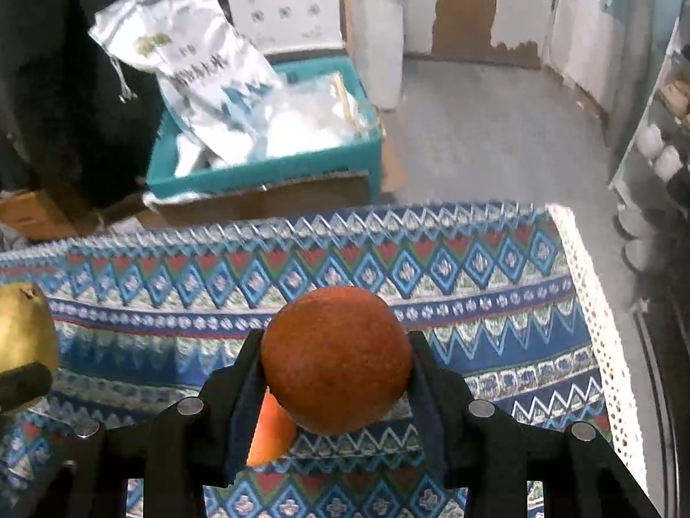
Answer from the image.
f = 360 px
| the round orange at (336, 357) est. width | 4.1 cm |
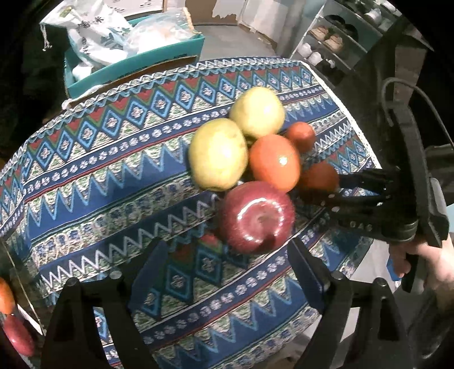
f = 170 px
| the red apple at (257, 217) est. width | 6.9 cm |
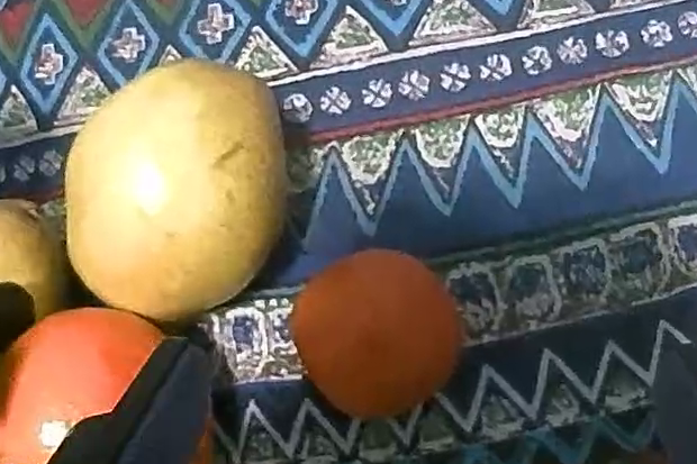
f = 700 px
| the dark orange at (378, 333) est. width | 4.5 cm |
